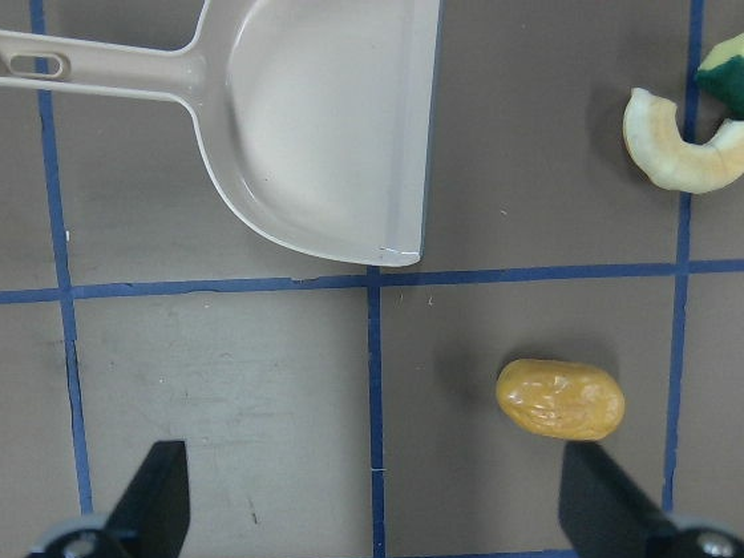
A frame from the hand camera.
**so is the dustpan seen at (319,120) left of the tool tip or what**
yes

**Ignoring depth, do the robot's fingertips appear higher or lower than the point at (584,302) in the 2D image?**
lower

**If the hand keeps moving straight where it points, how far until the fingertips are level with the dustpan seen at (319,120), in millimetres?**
325 mm

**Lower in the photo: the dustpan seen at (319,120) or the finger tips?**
the finger tips

